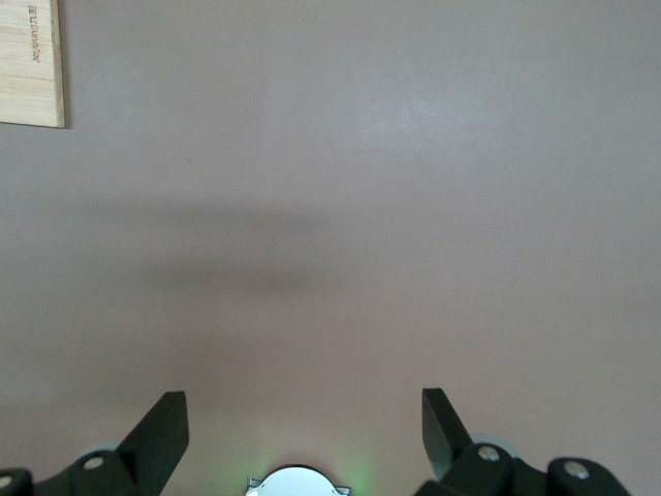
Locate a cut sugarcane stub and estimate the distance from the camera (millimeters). no cut sugarcane stub visible
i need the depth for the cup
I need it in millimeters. no cup in this image
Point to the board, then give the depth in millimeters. <31, 62>, 548 mm
